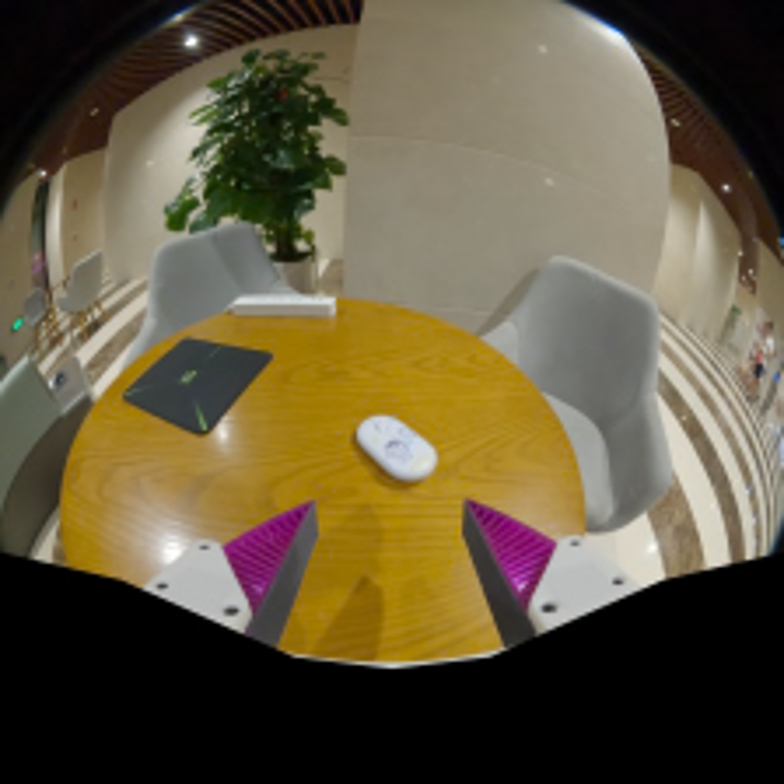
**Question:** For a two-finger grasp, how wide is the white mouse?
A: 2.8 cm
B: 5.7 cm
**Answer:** B

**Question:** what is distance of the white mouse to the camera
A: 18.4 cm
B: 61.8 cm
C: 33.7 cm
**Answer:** C

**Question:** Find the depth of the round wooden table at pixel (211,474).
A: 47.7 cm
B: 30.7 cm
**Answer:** B

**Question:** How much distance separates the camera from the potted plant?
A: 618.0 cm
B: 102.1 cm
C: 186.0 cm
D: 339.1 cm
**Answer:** B

